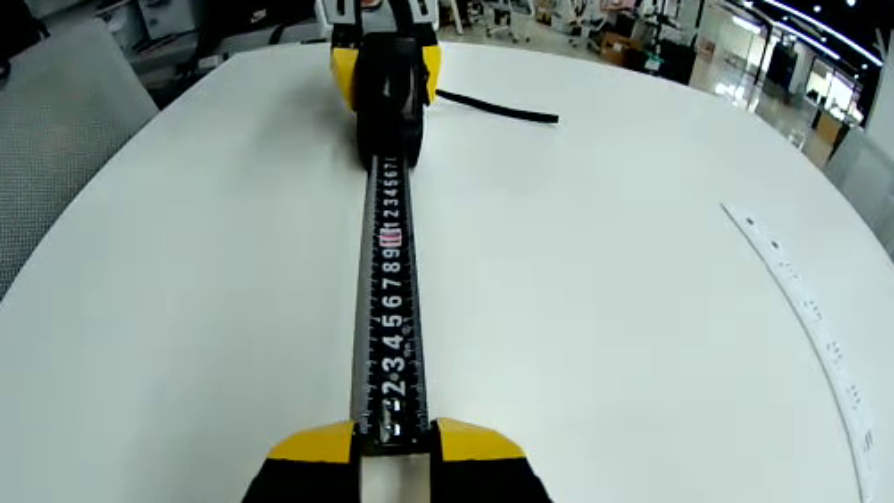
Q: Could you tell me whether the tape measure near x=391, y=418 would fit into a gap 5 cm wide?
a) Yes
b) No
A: a)
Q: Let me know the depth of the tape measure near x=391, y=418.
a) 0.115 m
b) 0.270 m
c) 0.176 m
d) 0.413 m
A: a)
